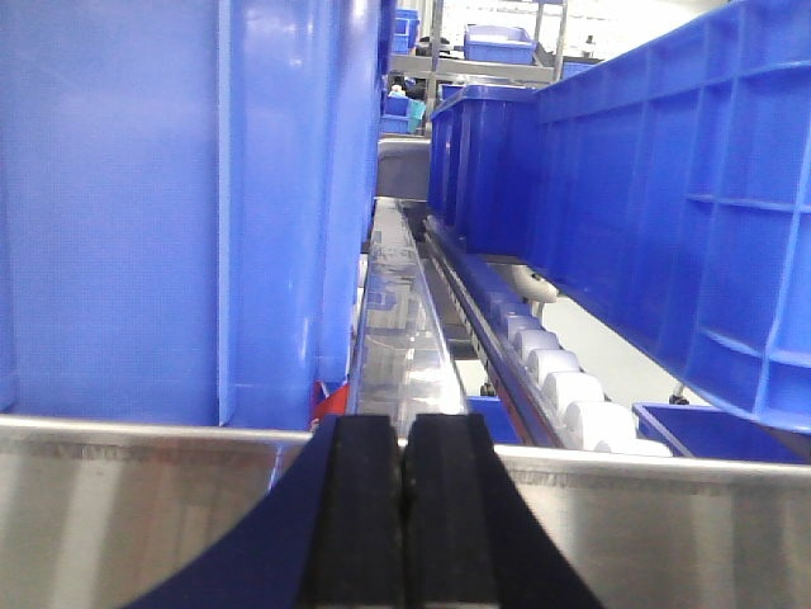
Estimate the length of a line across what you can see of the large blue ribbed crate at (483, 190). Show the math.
Real size ≈ 16.8 cm
Endpoints: (481, 251), (488, 87)
Apparent size = √((488 − 481)² + (251 − 87)²) = 164 px
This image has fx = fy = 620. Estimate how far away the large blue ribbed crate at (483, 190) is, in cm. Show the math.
Distance = focal length × real size ÷ apparent size = 620 × 16.8 ÷ 164 = 63.5 cm
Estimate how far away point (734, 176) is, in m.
0.255
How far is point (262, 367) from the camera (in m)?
0.227
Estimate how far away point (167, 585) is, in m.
0.067
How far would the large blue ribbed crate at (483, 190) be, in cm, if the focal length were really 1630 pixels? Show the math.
Distance = focal length × real size ÷ apparent size = 1630 × 16.8 ÷ 164 = 167.0 cm
